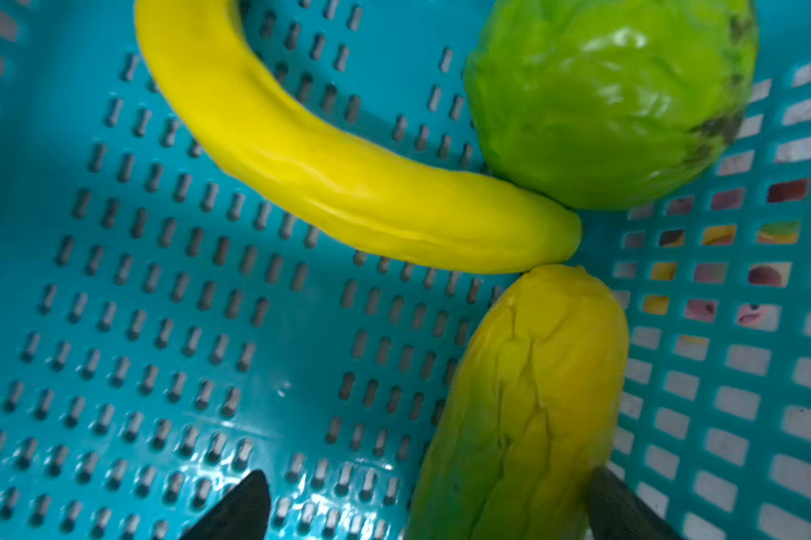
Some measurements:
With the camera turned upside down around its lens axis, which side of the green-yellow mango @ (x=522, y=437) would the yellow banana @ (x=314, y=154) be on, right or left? right
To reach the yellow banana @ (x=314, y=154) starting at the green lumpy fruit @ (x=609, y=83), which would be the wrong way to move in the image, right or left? right
